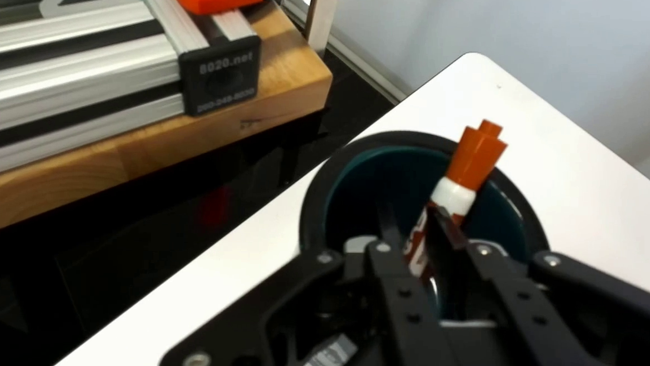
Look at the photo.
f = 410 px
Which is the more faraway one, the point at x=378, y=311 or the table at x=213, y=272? table at x=213, y=272
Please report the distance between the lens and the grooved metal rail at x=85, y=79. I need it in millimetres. 155
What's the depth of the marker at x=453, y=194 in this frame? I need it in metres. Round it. 0.16
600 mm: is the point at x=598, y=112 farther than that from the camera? Yes
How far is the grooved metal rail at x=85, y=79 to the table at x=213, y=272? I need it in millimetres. 116
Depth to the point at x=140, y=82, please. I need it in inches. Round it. 7
